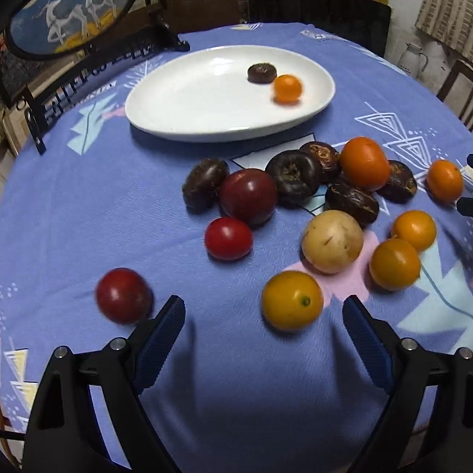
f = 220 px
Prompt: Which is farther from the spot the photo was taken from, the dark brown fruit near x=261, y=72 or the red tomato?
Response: dark brown fruit

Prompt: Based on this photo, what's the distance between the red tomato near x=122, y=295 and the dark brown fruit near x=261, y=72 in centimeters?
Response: 28.8

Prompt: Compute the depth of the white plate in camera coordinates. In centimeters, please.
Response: 21.9

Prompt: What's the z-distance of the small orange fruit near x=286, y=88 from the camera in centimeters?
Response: 20.7

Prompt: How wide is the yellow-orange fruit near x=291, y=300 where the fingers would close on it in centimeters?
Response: 3.4

